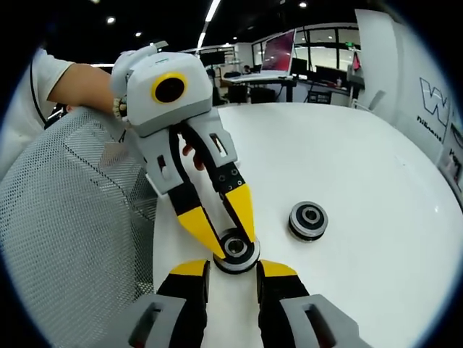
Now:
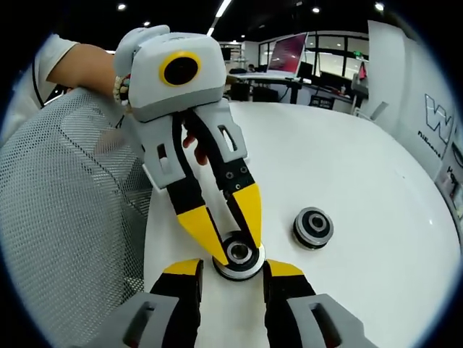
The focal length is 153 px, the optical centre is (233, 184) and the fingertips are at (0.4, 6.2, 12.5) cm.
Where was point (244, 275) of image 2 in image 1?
[241, 267]
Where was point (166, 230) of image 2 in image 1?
[171, 232]
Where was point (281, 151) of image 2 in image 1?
[275, 151]
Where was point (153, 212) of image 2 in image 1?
[159, 216]
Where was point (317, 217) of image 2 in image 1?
[311, 210]
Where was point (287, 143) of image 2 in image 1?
[281, 142]
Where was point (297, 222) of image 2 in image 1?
[291, 217]
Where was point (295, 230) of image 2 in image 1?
[290, 224]
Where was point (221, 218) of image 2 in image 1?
[220, 217]
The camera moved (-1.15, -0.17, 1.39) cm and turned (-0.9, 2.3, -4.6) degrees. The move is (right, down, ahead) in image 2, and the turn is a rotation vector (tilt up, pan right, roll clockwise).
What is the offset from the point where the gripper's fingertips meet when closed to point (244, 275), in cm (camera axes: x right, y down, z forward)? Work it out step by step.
Match in image 1: (241, 267)
Lens distortion: large, but it mostly cancels out here
With the camera's turn undone = (241, 267) rotated by (0.9, -2.3, 4.6) degrees = (228, 264)
Parallax in x = 228 - 244 = -16 px
Pixels from centre = 228 - 233 = -5 px
Depth = (focal length * move right - pixels from centre * move ahead) / parallax = (153 * (-1.15) - (-5) * 1.39) / (-16) = (-175.95 - (-6.95)) / (-16) = -169 / (-16) = 10.6 cm
Right of the camera ≈ 0.9 cm
Down from the camera ≈ 7.2 cm
From the fingertips = (right, down, depth) - fingertips = (0.9, 7.2, 10.6) - (0.4, 6.2, 12.5) = (0.5, 1.0, -1.9) cm
Between the fingers? maybe
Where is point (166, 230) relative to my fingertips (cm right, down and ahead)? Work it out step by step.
Match in image 1: (171, 232)
Lens distortion: small
With the camera's turn undone = (171, 232) rotated by (0.9, -2.3, 4.6) degrees = (160, 225)
Parallax in x = 160 - 166 = -6 px, too small to triangulate
Depth ≈ 14.3 cm
Right of the camera ≈ -7.0 cm
Down from the camera ≈ 4.7 cm
From the fingertips = (right, down, depth) - fingertips = (-7.0, 4.7, 14.3) - (0.4, 6.2, 12.5) = (-7.4, -1.5, 1.8) cm
Between the fingers? no
